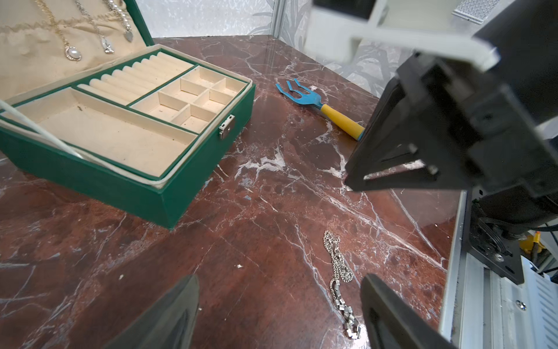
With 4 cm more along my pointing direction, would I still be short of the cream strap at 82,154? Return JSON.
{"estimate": true}

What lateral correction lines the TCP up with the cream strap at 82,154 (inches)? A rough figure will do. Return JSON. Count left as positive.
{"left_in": 6}

